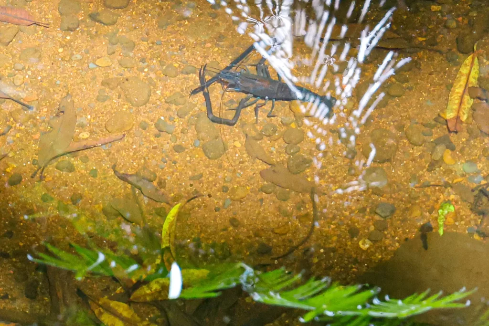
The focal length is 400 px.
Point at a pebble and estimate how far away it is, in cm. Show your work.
Position in the image: (381, 145)
Opposite edges: (367, 157), (394, 134)
Apparent size = sqrt((394 - 367)^2 + (157 - 134)^2) = 35 px
Actual size ≈ 3.1 cm
Distance from the camera = focal length * actual size / apparent size = 400 * 3.1 / 35 = 35.4 cm
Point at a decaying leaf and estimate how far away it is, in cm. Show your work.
Position in the image: (462, 93)
Opposite edges: (450, 130), (475, 51)
Apparent size = sqrt((475 - 450)^2 + (130 - 51)^2) = 83 px
Actual size ≈ 7.4 cm
Distance from the camera = focal length * actual size / apparent size = 400 * 7.4 / 83 = 35.7 cm
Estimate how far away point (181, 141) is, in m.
0.34
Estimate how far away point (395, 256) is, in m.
0.34
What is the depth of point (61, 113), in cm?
34.3
